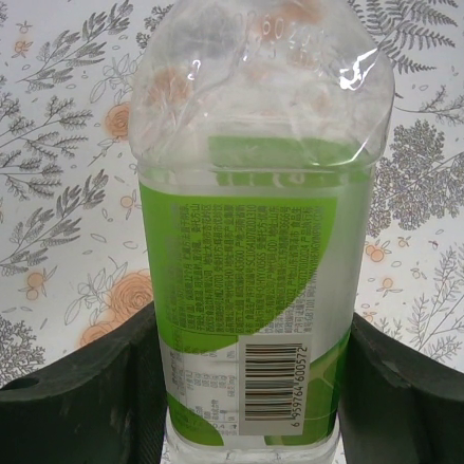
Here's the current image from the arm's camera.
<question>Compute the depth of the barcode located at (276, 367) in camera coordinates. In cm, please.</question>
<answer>10.0cm.</answer>
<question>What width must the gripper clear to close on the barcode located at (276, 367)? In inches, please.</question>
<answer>0.6in.</answer>
